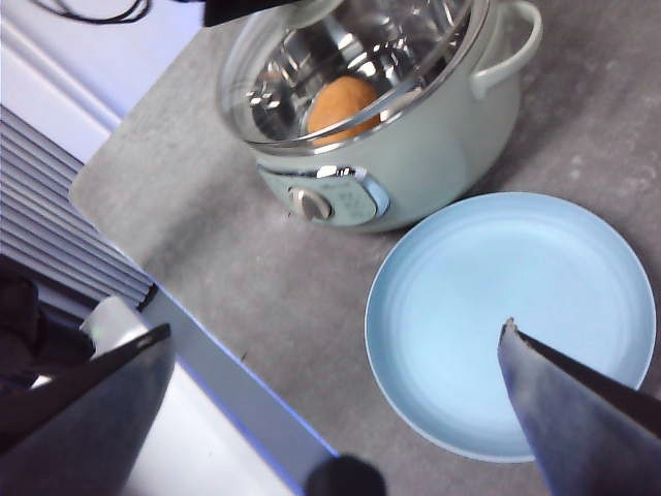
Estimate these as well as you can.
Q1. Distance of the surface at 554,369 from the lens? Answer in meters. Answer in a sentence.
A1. Measured from the camera, the surface at 554,369 is 0.105m away.

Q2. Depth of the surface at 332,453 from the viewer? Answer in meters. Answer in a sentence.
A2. The camera sees the surface at 332,453 at a depth of 0.368m.

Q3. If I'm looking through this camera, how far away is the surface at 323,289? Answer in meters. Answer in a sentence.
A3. The distance between the lens and the surface at 323,289 is 0.445m.

